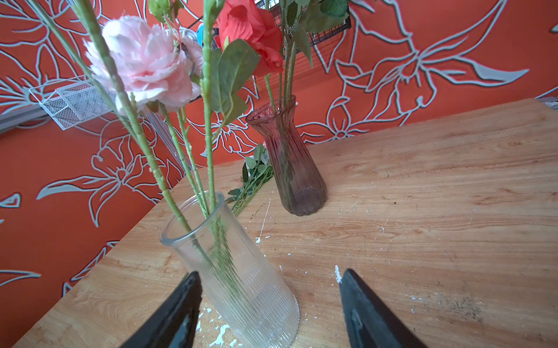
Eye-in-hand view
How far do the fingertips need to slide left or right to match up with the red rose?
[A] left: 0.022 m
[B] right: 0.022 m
[A]
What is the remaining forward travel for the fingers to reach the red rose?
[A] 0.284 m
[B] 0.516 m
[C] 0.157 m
[C]
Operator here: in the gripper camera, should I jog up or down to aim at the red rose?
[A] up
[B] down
[A]
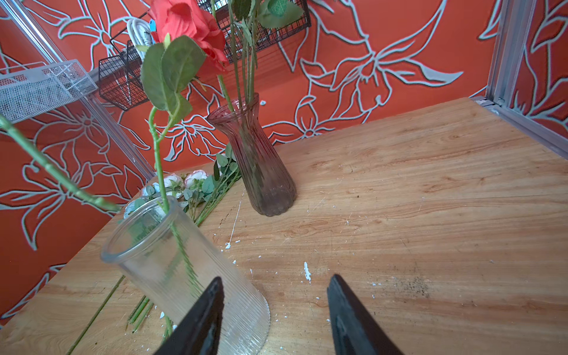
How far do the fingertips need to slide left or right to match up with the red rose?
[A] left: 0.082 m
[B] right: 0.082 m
[A]
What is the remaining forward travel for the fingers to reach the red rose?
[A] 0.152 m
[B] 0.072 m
[A]
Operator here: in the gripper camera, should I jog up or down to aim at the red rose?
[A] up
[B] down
[A]
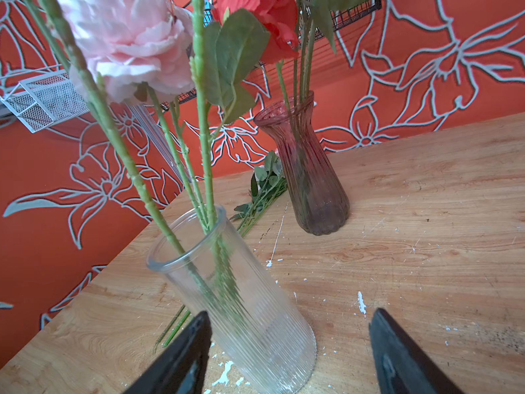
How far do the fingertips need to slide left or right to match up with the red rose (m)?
Left: 0.009 m
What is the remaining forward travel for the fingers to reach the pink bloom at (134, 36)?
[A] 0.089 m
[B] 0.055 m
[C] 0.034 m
[A]
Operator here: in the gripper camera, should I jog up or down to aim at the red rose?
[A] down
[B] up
[B]
